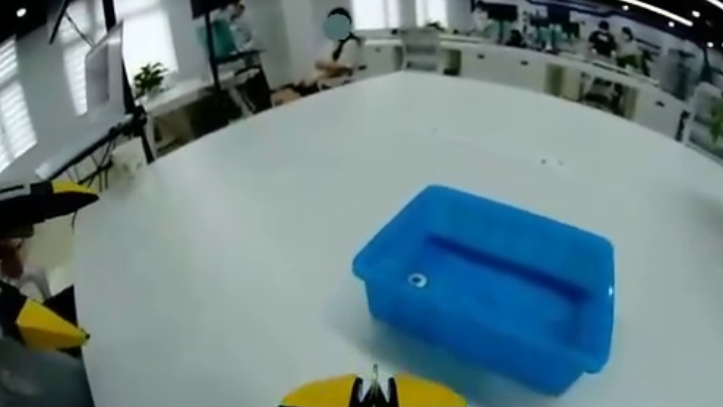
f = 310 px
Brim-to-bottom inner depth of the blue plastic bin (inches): 2.0
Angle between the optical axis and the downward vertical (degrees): 57
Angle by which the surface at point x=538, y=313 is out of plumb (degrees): 90
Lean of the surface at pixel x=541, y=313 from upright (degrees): 89
